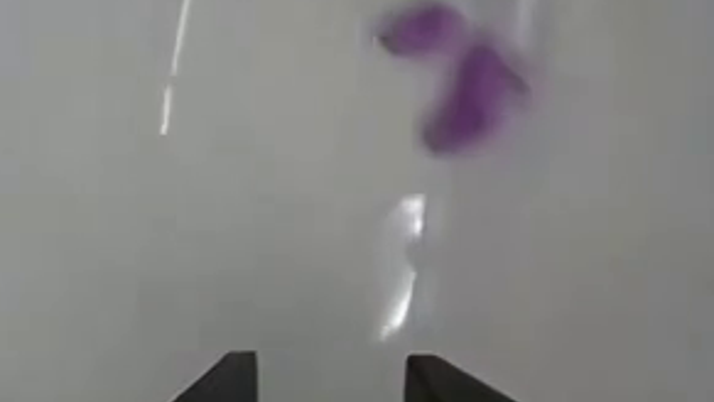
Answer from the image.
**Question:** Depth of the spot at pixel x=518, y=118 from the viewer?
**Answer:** About 233 mm.

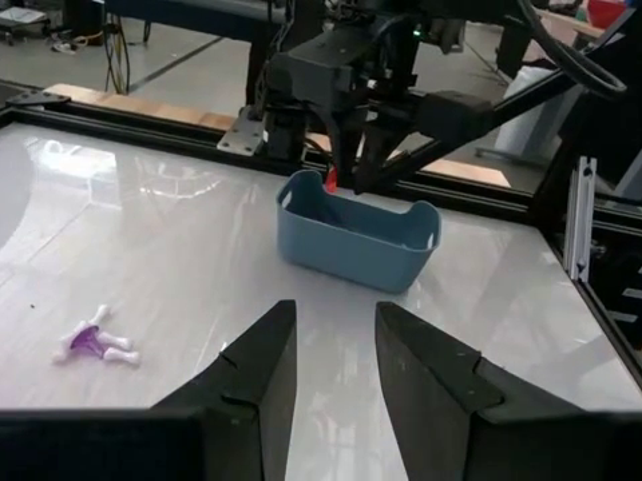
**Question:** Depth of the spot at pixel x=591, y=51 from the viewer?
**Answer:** About 479 mm.

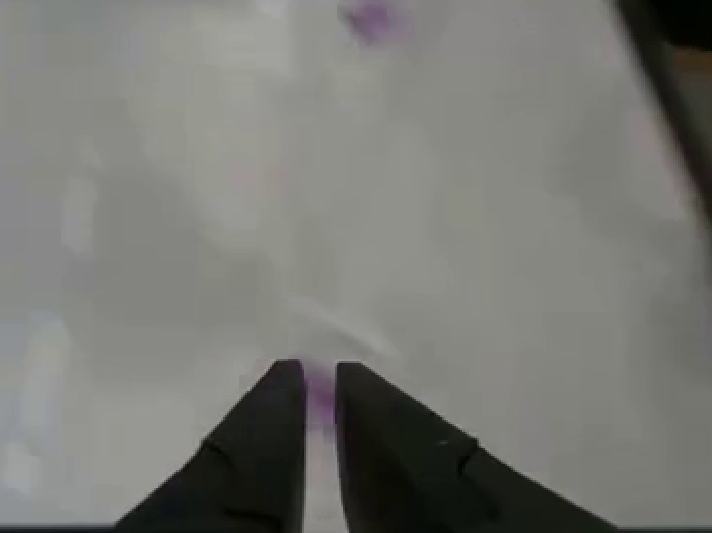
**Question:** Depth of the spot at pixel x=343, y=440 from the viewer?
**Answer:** About 93 mm.

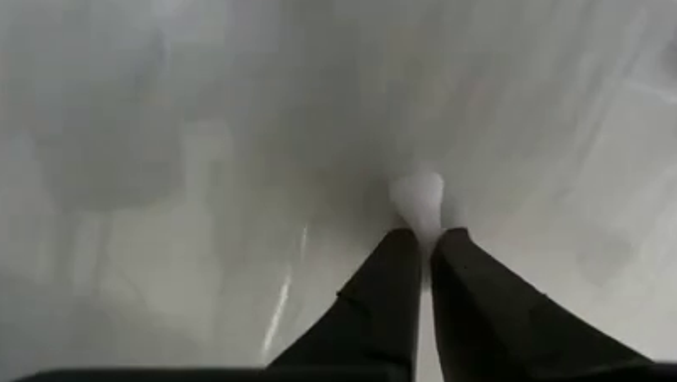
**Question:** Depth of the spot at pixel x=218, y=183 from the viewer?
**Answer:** About 102 mm.

